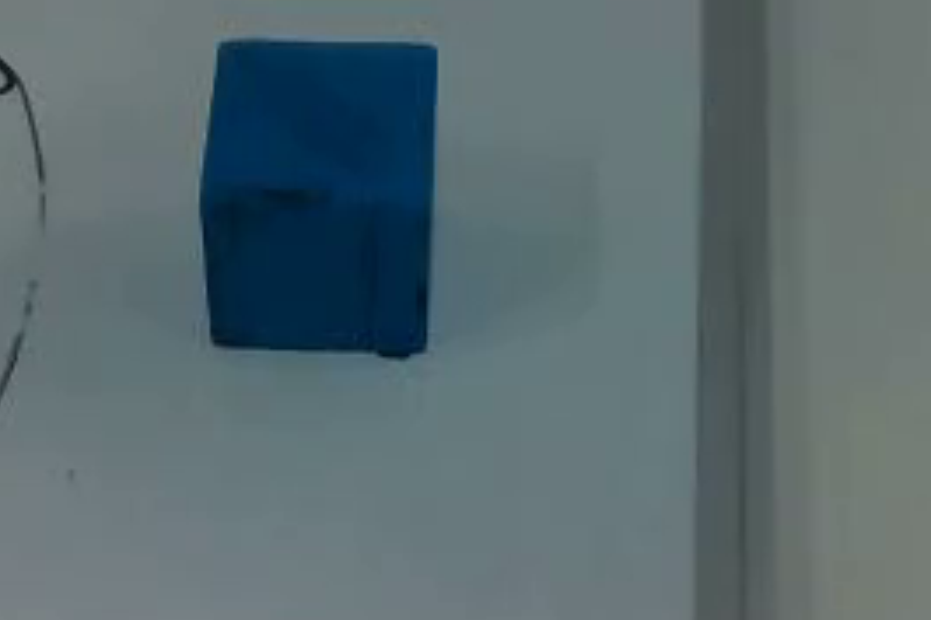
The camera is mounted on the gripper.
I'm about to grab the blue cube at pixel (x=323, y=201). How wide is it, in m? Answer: ~0.049 m
